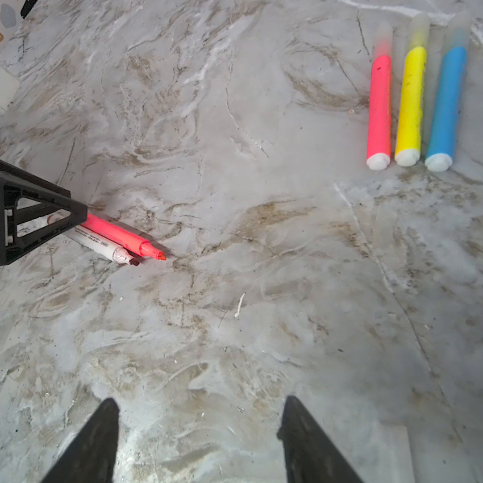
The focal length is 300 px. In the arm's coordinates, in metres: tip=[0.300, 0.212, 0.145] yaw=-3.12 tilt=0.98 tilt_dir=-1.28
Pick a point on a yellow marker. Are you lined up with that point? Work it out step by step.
Yellow marker: at (411, 102)
Spot straight below the gripper: (267, 405)
Error right in the picture ≈ 0.132 m
Error up in the picture ≈ 0.192 m
Picture right, in the arm's axes = (cos(yaw), sin(yaw)) = (cos(-3.12), sin(-3.12)) = (-1.000, -0.022)
Picture up, in the arm's axes = (-sin(yaw), cos(yaw)) = (0.022, -1.000)
Move = error right · picture right + error up · picture up = 0.132 · (-1.000, -0.022) + 0.192 · (0.022, -1.000) = (-0.128, -0.195) m
Target = tip + move = (0.300, 0.212) + (-0.128, -0.195) = (0.172, 0.017) m
Distance to move = √((-0.128)² + (-0.195)²) = 0.233 m
Lined up (within 0.02 m)? 0.233 ≥ 0.02, so no
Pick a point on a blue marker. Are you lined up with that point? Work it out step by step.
Blue marker: at (446, 102)
Spot straight below the gripper: (267, 405)
Error right in the picture ≈ 0.151 m
Error up in the picture ≈ 0.183 m
Picture right, in the arm's axes = (cos(yaw), sin(yaw)) = (cos(-3.12), sin(-3.12)) = (-1.000, -0.022)
Picture up, in the arm's axes = (-sin(yaw), cos(yaw)) = (0.022, -1.000)
Move = error right · picture right + error up · picture up = 0.151 · (-1.000, -0.022) + 0.183 · (0.022, -1.000) = (-0.147, -0.186) m
Target = tip + move = (0.300, 0.212) + (-0.147, -0.186) = (0.153, 0.026) m
Distance to move = √((-0.147)² + (-0.186)²) = 0.237 m
Lined up (within 0.02 m)? 0.237 ≥ 0.02, so no
